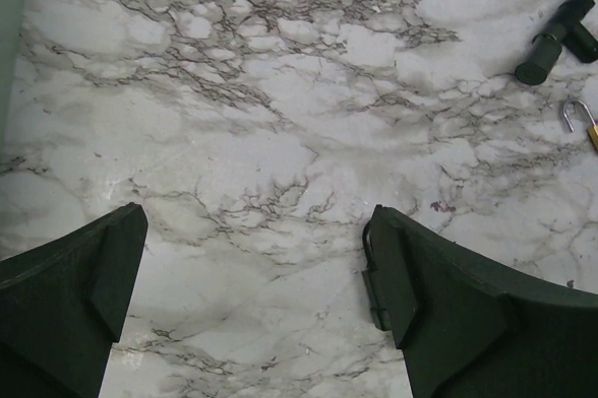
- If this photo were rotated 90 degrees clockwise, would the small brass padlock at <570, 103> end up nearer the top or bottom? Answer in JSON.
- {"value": "bottom"}
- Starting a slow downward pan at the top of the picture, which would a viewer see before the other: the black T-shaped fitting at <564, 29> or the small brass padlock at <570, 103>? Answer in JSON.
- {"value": "the black T-shaped fitting"}
